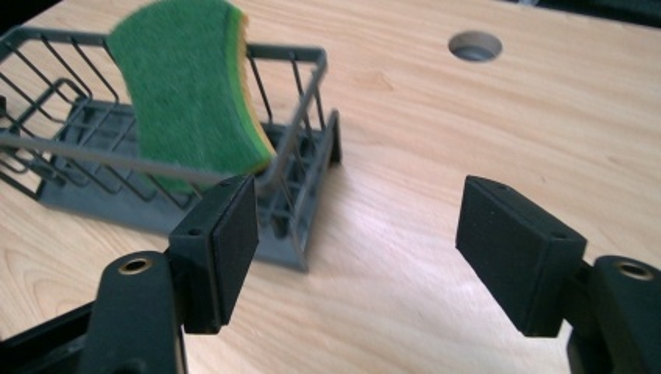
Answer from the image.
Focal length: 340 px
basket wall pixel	x=307, y=100
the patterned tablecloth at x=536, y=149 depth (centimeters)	not in frame
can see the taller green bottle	false
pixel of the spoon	not in the image
